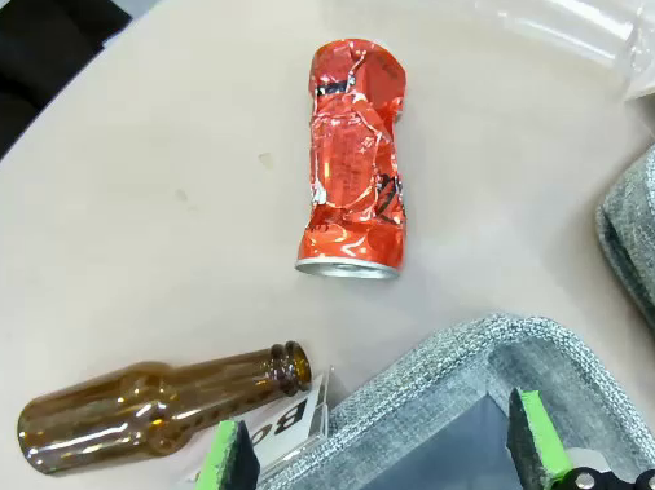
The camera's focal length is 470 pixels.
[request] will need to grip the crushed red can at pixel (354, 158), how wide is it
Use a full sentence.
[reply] The crushed red can at pixel (354, 158) measures 4 centimeters across.
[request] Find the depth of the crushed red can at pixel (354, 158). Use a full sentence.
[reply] The image puts the crushed red can at pixel (354, 158) at a depth of 22 centimeters.
